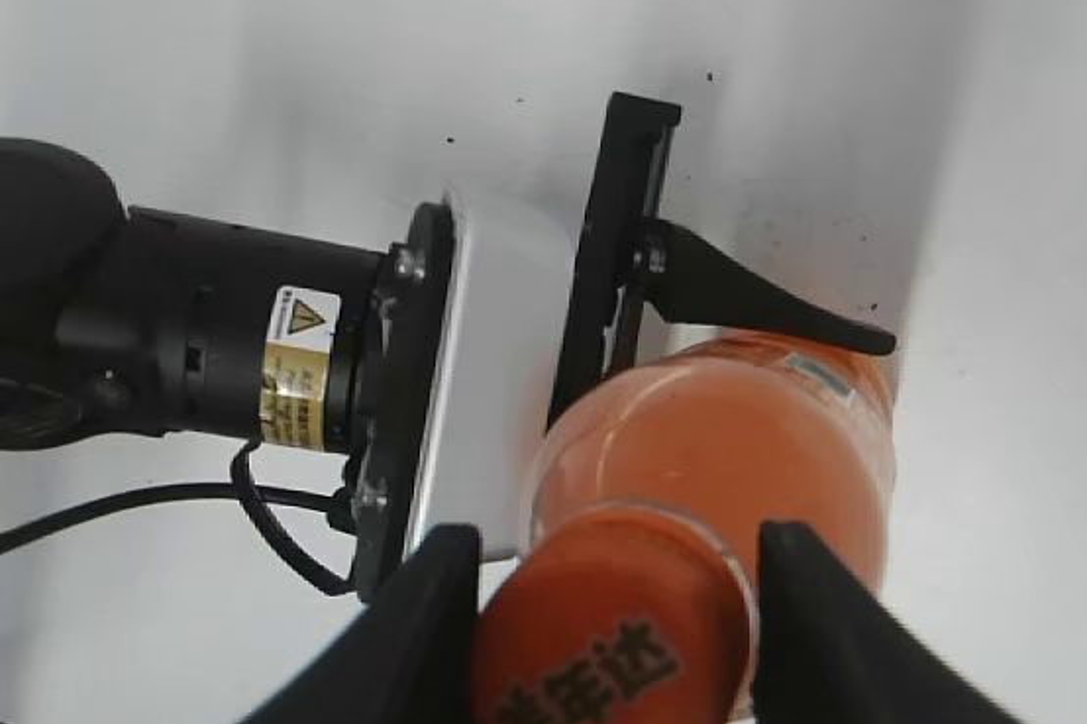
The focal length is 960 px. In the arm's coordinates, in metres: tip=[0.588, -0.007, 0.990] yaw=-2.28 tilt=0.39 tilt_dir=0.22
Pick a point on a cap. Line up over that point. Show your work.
Cap: at (609, 685)
Spot straight below the gripper: (623, 596)
Offset right in the picture ≈ 0.004 m
Offset up in the picture ≈ 0.000 m
Picture right, in the arm's axes = (cos(yaw), sin(yaw)) = (cos(-2.28), sin(-2.28)) = (-0.651, -0.759)
Picture up, in the arm's axes = (-sin(yaw), cos(yaw)) = (0.759, -0.651)
Move = offset right · picture right + offset up · picture up = 0.004 · (-0.651, -0.759) + 0.000 · (0.759, -0.651) = (-0.003, -0.003) m
Goal = tip + move = (0.588, -0.007) + (-0.003, -0.003) = (0.585, -0.010) m
Length of the move = √((-0.003)² + (-0.003)²) = 0.004 m
Lined up already (within 0.02 m)? 0.004 < 0.02, so yes
